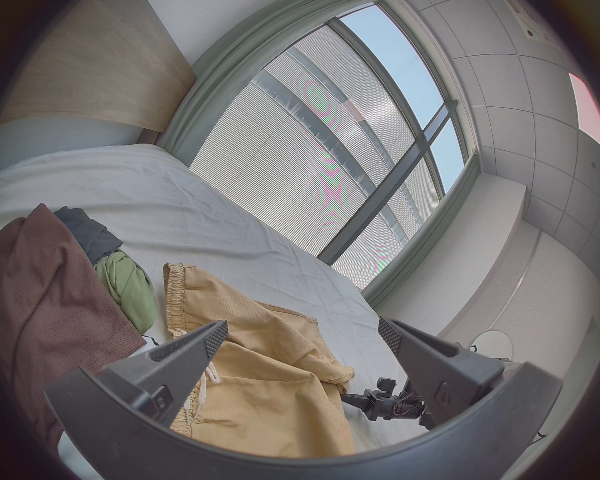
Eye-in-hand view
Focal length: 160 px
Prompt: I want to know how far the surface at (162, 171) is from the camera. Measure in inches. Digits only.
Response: 20.8

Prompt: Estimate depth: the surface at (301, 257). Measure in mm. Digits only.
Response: 1032

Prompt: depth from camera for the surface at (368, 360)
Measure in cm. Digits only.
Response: 50.3

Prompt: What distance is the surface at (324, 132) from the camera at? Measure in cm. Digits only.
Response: 105.7

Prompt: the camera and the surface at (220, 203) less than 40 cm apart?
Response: no

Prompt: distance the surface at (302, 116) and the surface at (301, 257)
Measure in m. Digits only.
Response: 0.979

